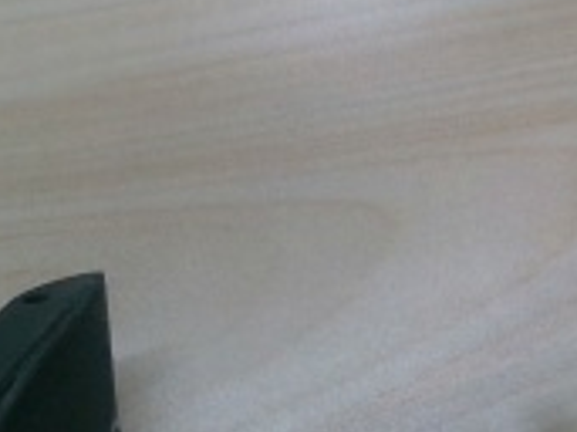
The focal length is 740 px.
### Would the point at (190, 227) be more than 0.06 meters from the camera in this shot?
Yes

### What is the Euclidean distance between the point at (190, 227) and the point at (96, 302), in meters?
0.041 meters

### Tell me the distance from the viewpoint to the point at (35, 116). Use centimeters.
13.7 centimeters

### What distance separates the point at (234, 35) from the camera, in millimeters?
150 millimeters

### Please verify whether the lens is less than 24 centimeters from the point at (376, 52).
Yes

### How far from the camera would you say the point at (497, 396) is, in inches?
4.4 inches

